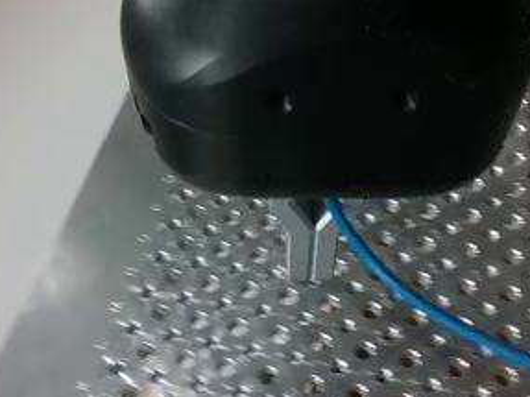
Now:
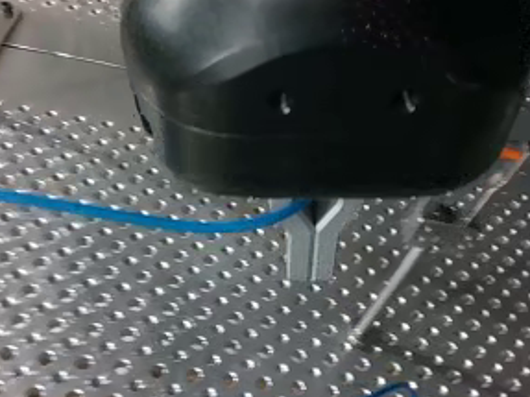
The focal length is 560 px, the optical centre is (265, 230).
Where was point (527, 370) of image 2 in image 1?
out of view
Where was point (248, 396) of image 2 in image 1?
out of view
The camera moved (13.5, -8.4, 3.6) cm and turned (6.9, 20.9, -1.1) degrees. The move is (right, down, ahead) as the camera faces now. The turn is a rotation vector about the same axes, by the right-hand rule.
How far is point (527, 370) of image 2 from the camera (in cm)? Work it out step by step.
Match in image 1: out of view, so can't triangulate
Depth by eye ≈ 36.6 cm
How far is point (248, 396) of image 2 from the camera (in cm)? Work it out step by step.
Match in image 1: out of view, so can't triangulate
Depth by eye ≈ 31.7 cm
